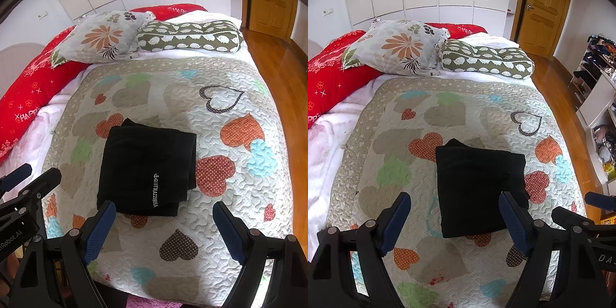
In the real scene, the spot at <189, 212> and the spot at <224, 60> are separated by 50.1 centimetres, point to point.
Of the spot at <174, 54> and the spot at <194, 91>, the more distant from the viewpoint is the spot at <174, 54>.
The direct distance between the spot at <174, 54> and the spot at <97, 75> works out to 33.4 centimetres.
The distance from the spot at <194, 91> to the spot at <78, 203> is 44.2 centimetres.
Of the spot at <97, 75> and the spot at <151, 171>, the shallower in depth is the spot at <151, 171>.
